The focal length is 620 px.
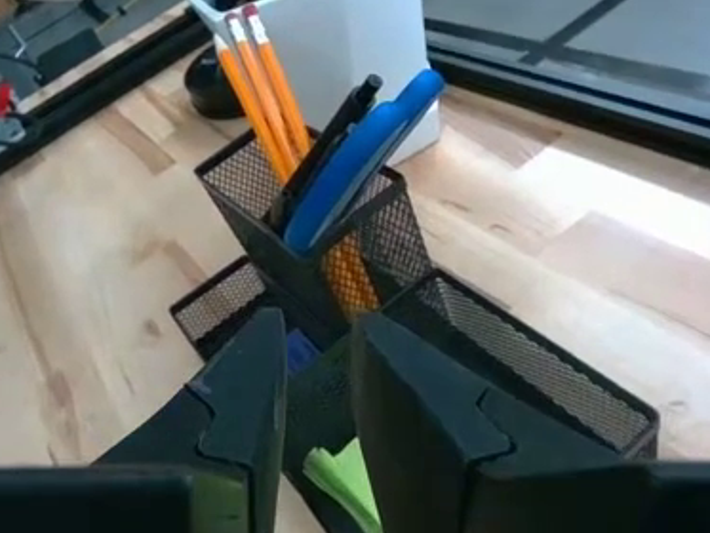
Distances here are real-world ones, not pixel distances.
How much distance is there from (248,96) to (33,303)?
0.256 m

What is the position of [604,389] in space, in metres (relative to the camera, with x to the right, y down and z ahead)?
(0.080, 0.040, 0.217)

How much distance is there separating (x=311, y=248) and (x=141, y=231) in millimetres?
273

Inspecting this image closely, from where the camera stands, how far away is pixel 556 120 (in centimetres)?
39.9

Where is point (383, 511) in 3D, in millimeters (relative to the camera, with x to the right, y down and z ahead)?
(4, 36, 94)

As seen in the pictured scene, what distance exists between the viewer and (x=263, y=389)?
74 millimetres

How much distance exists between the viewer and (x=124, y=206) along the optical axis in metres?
0.488

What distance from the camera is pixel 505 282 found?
0.323 metres

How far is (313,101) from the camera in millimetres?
370

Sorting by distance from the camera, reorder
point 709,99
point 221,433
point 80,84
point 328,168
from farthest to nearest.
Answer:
point 709,99 → point 80,84 → point 328,168 → point 221,433

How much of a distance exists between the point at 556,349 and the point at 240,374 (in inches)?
6.91

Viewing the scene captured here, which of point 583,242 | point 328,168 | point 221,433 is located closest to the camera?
point 221,433

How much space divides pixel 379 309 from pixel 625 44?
6.302ft

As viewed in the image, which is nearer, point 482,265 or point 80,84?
point 482,265

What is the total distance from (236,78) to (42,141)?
1.428 ft

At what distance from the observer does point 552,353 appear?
232mm

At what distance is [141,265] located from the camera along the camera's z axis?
42.5 centimetres

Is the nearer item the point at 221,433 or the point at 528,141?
the point at 221,433

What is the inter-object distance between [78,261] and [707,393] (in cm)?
39.8

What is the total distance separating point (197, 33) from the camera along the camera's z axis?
680 millimetres

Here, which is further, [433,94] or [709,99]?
[709,99]

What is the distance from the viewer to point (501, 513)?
6.0 centimetres

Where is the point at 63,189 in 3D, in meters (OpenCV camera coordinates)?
(-0.271, -0.072, 0.544)
